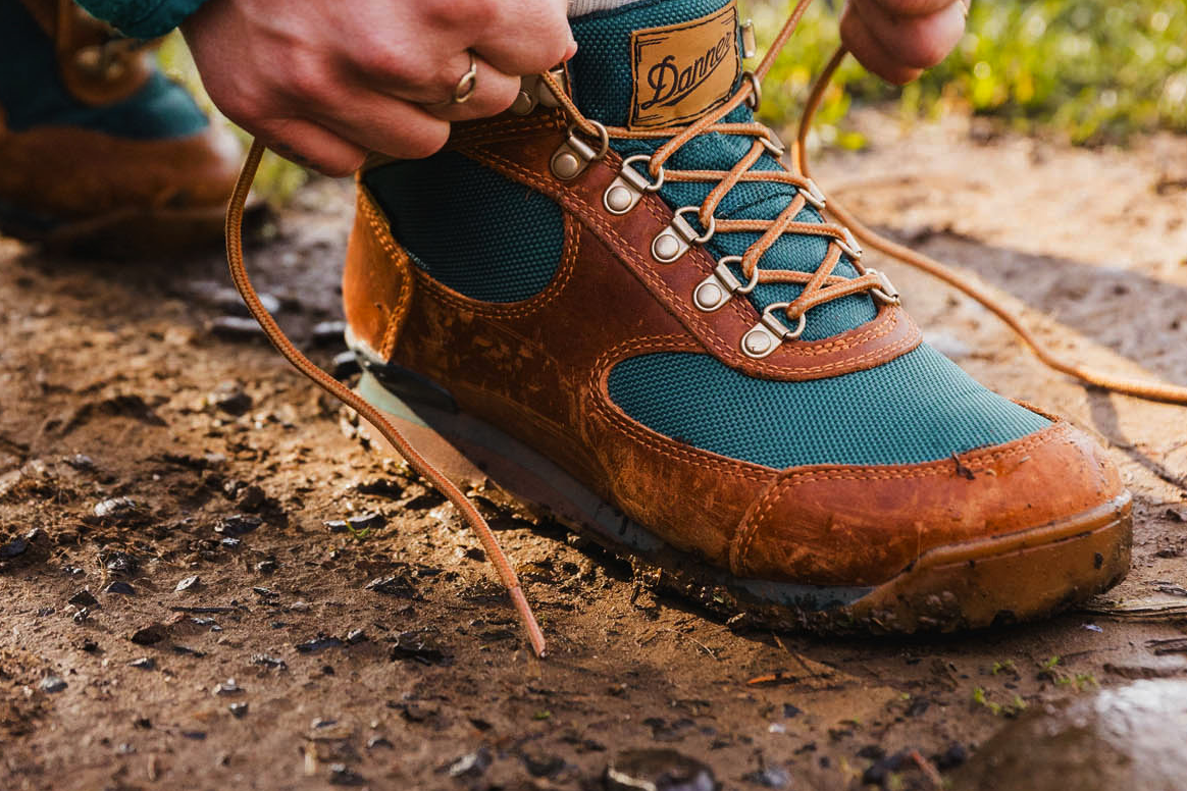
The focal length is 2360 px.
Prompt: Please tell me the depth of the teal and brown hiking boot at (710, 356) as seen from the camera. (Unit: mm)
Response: 677 mm.

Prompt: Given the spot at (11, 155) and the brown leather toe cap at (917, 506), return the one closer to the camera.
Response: The brown leather toe cap at (917, 506).

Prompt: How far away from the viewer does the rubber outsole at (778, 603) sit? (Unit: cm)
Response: 65.3 cm.

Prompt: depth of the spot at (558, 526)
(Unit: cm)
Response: 71.8 cm.

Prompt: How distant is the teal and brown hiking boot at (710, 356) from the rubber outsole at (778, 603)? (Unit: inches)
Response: 2.8 in.

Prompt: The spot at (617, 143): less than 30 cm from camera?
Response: Nope.

